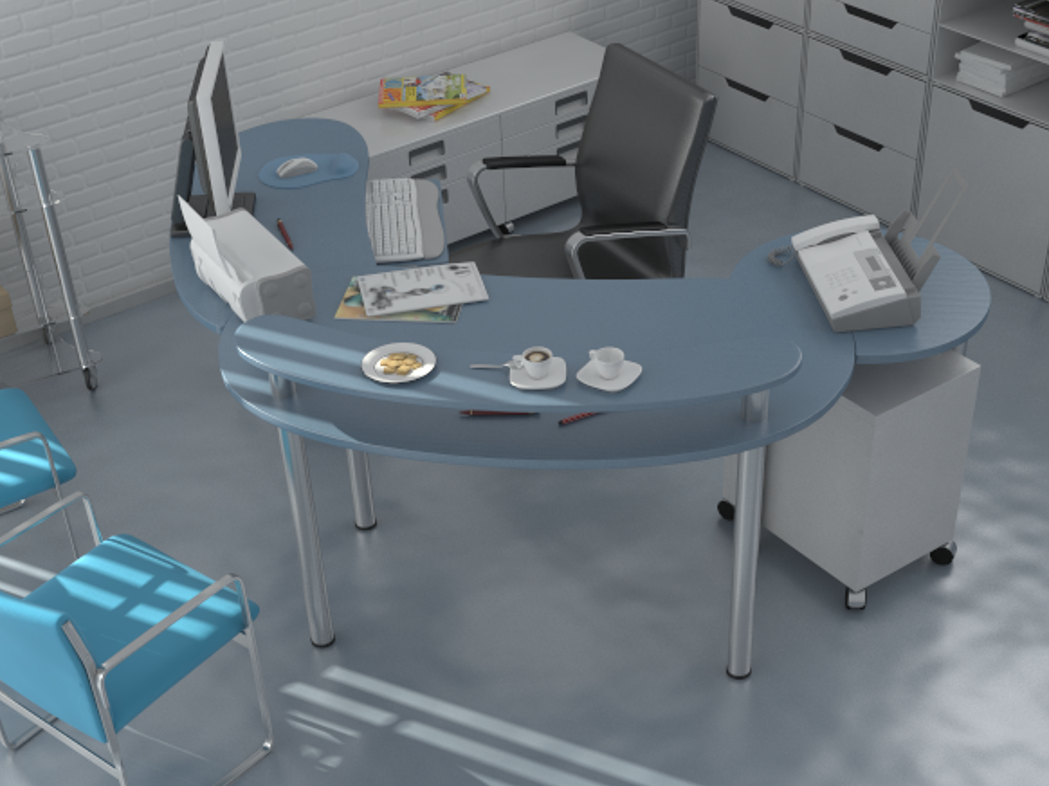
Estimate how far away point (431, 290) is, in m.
3.956
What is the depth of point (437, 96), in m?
5.523
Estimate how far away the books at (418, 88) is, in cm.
551.0
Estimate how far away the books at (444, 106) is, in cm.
556.2
